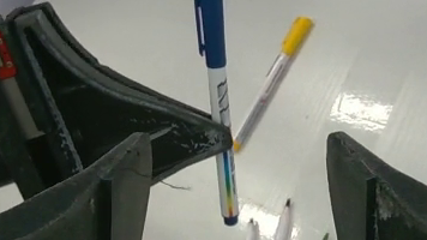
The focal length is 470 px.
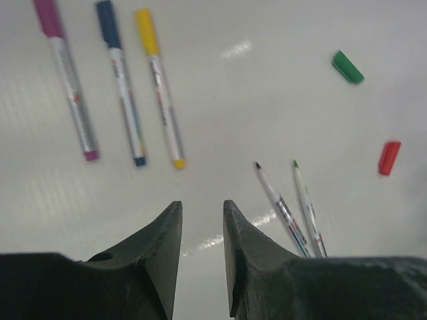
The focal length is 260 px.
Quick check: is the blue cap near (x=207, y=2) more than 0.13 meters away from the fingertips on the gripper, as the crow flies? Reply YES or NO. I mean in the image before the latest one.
NO

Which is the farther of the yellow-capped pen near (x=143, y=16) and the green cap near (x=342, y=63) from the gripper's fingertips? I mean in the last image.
the green cap

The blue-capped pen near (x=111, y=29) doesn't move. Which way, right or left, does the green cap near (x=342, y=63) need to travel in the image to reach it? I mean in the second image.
left

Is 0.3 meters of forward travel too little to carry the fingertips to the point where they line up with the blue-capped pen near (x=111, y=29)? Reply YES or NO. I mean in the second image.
NO

